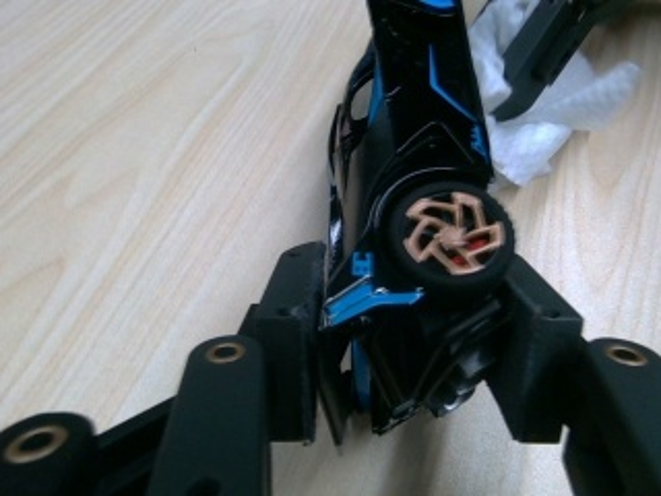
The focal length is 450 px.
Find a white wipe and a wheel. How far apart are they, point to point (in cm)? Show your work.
White wipe: pixel (577, 104), depth ≈ 14.9 cm
Wheel: pixel (449, 238), depth ≈ 7.1 cm
Offset across the image ≈ 7.5 cm
Depth offset = 14.9 − 7.1 = 7.8 cm
Distance = √(offset across the image² + depth offset²) = √(7.5² + 7.8²) = 10.8 cm
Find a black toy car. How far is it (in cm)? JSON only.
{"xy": [422, 240], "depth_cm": 7.2}
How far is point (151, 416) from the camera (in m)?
0.066
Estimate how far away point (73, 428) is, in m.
0.056
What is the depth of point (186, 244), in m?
0.153
